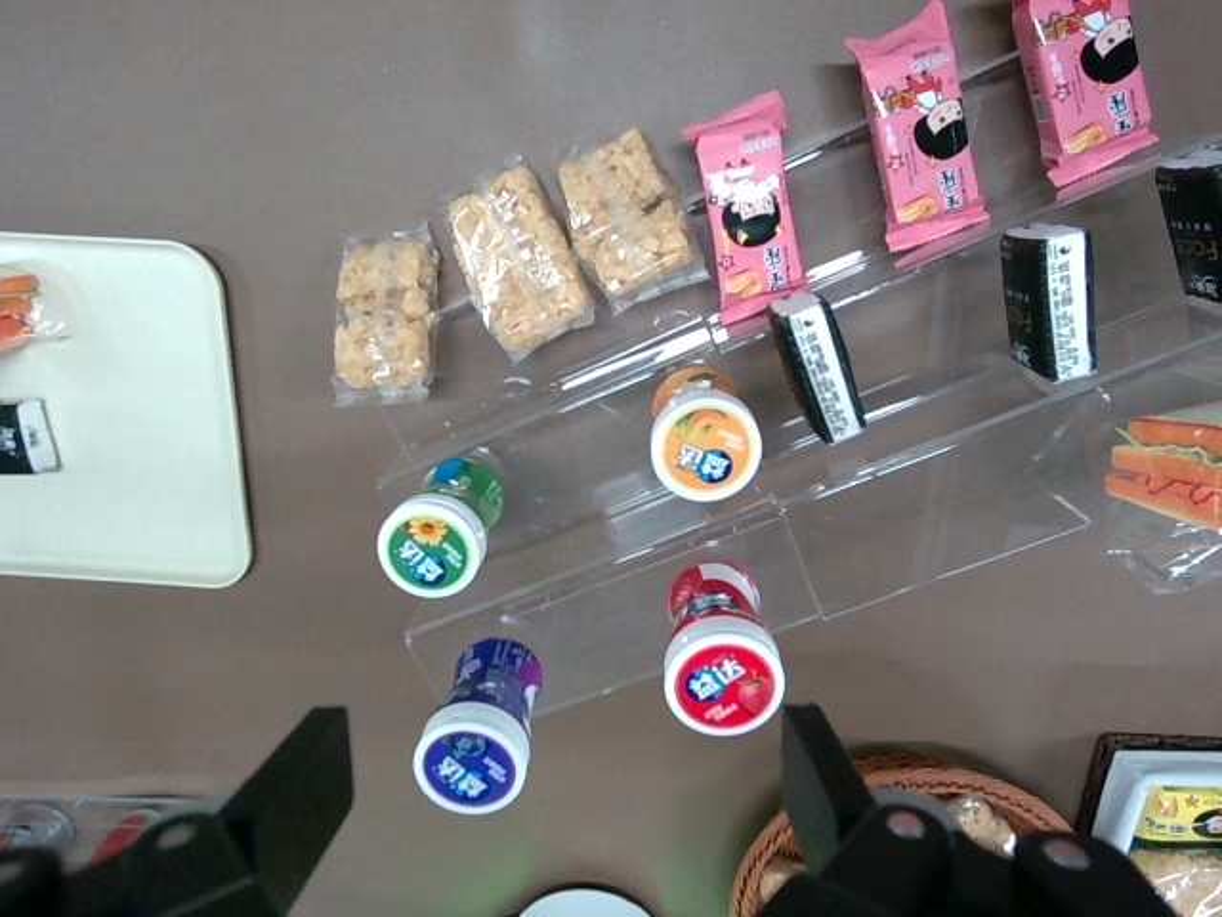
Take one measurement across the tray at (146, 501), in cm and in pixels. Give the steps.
Physical size ≈ 26.9 cm
Edges: (126, 239), (126, 581)
Size in pixels = 581 - 239 = 342 px
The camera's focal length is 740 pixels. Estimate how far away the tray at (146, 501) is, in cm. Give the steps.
Distance = focal length * physical size / size in pixels = 740 * 26.9 / 342 = 58.2 cm
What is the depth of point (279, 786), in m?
0.111
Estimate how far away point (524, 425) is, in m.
0.533
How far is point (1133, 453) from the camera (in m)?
0.362
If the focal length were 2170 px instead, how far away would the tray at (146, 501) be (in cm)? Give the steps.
Distance = focal length * physical size / size in pixels = 2170 * 26.9 / 342 = 170.7 cm
